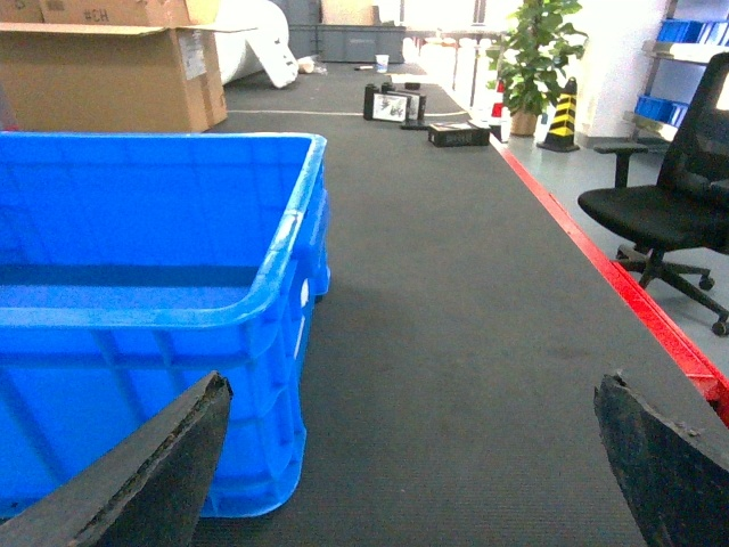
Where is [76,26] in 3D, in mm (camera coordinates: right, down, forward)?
(-644, -557, 984)

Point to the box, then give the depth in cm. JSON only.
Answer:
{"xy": [149, 343], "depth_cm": 22.0}

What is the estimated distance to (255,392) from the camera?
0.809 ft

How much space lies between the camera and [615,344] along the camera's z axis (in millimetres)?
467

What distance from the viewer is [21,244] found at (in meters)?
0.534

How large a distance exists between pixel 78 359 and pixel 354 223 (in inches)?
20.69

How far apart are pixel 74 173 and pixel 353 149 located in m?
0.685

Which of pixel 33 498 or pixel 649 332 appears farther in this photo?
pixel 649 332

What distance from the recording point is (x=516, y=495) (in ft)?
1.047

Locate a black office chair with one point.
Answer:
(672, 194)

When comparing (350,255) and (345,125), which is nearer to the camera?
(350,255)

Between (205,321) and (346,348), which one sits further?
(346,348)

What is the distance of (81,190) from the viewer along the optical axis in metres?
0.496

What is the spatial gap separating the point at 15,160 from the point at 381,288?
41.8 cm

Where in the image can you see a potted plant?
[530, 58]

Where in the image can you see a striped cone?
(558, 114)

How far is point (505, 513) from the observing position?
0.308 m

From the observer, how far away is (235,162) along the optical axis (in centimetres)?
47.6

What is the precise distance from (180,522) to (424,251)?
1.889ft

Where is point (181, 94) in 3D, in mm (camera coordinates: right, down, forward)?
(-447, -442, 1057)

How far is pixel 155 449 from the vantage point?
0.074m
